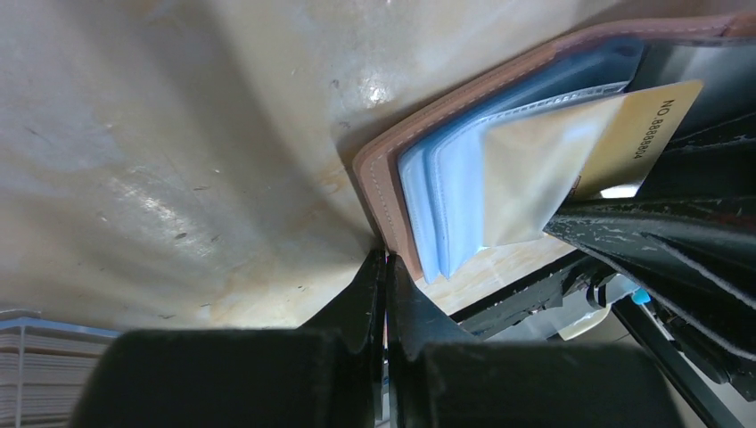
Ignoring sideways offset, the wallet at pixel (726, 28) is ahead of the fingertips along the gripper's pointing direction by 2 centimeters.
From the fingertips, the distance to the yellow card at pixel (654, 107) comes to 10 centimeters.
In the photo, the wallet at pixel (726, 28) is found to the right of the gripper.
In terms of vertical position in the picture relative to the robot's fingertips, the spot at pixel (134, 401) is further down.
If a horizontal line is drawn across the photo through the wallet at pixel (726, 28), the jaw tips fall below it.
